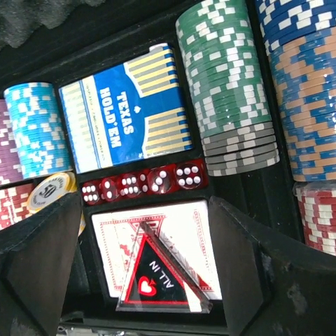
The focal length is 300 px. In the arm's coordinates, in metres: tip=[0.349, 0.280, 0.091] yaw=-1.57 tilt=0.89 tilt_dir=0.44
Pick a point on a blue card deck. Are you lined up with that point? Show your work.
Blue card deck: at (127, 126)
Where the gripper would land if lowered vertically: (180, 188)
Error right in the picture ≈ -0.037 m
Error up in the picture ≈ 0.039 m
Picture right, in the arm's axes = (cos(yaw), sin(yaw)) = (cos(-1.57), sin(-1.57)) = (0.001, -1.000)
Picture up, in the arm's axes = (-sin(yaw), cos(yaw)) = (1.000, 0.001)
Move = error right × picture right + error up × picture up = -0.037 × (0.001, -1.000) + 0.039 × (1.000, 0.001) = (0.039, 0.037) m
Goal = tip + move = (0.349, 0.280) + (0.039, 0.037) = (0.388, 0.317) m
Distance to move = √(0.039² + 0.037²) = 0.054 m
Lined up (within 0.02 m)? 0.054 ≥ 0.02, so no
